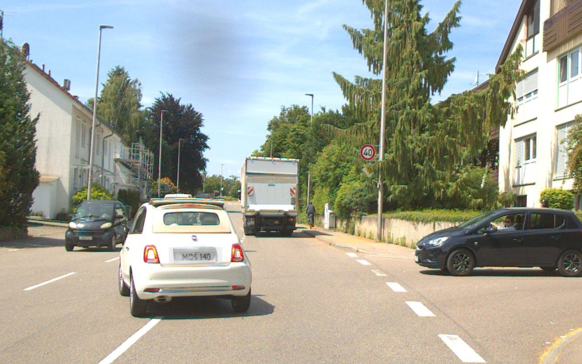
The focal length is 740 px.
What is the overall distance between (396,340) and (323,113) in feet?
184

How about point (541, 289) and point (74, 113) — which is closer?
point (541, 289)

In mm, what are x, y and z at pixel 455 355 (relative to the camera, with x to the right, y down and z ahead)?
(1692, 1701, 7444)

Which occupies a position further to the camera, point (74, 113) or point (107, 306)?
point (74, 113)

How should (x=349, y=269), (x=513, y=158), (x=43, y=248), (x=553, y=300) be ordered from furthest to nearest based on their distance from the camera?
(x=513, y=158) → (x=43, y=248) → (x=349, y=269) → (x=553, y=300)

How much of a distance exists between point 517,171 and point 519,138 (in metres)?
1.49

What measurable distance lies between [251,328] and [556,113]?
2401 centimetres

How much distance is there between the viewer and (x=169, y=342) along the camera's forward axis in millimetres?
8130

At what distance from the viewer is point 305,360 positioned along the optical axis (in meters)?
7.29

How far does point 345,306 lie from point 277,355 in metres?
3.66

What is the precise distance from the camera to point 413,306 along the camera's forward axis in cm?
1110

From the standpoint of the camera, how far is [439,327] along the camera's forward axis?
9.07 meters

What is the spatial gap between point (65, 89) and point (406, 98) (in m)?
23.0

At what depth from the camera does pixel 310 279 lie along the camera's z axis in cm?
1501

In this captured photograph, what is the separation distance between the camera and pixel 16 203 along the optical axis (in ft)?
91.1

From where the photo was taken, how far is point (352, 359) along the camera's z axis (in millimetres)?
7376

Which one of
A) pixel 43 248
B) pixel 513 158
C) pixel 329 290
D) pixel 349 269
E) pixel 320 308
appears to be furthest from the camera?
pixel 513 158

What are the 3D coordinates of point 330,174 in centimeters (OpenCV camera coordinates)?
(226, -41, 4173)

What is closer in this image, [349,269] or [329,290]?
[329,290]

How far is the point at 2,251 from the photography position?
77.2ft

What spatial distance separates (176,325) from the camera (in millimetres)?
9392

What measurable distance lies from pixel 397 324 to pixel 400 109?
905 inches

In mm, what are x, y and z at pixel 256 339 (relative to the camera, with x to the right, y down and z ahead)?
(-380, 1686, 8304)
